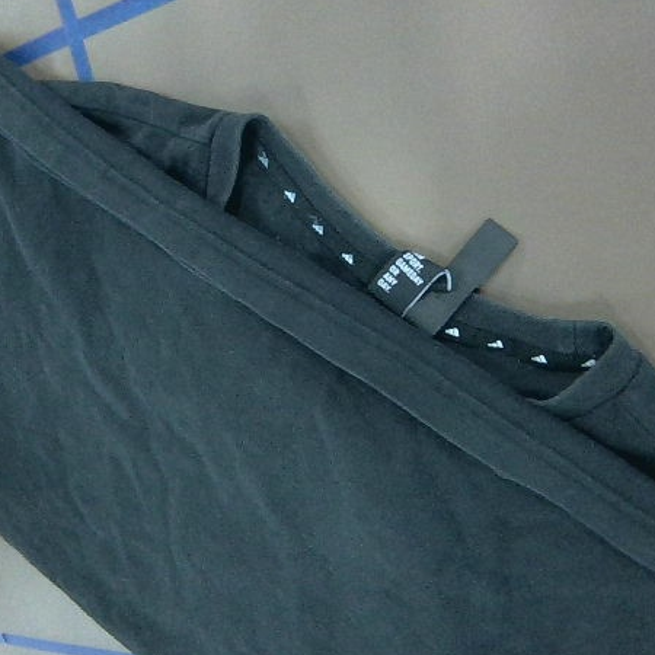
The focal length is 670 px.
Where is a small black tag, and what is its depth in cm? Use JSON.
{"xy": [406, 277], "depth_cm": 29.9}
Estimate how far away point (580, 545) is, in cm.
30.4
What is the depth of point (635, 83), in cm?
24.9
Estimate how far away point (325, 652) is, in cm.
38.4
